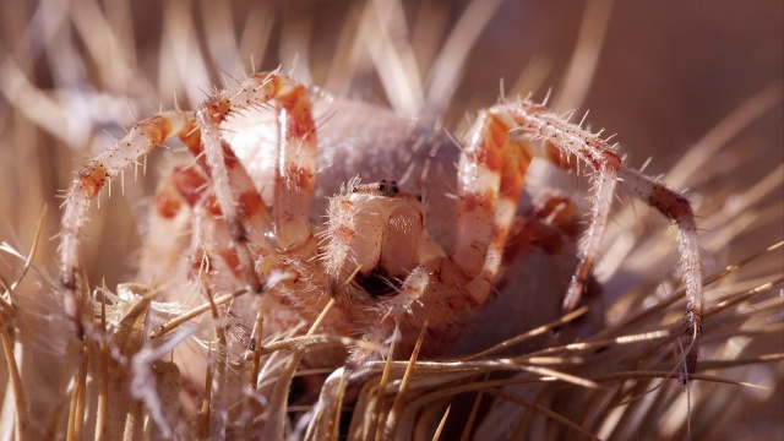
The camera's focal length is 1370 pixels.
1. What distance separates the hairy spider at (x=363, y=219) from the camera?
Around 4.3 centimeters.
2. Guess how far the surface at (x=616, y=250) is from the lens.
That's 5.6 centimeters.
3. How far would I have to move to get from the hairy spider at (x=363, y=219) to the surface at (x=358, y=128) in a straight line?
It comes to 0.7 centimeters.
4. Estimate the true distance between the surface at (x=616, y=250) and the surface at (x=173, y=262).
1.9 centimeters
5. How far is the surface at (x=190, y=360) from me, looking through this camera?
The depth is 4.4 centimeters.
6. Is the surface at (x=173, y=262) less than 2 centimeters from the camera?
no
7. How far is the surface at (x=358, y=128) from me, looking through this camera?
Maybe 4.8 centimeters.
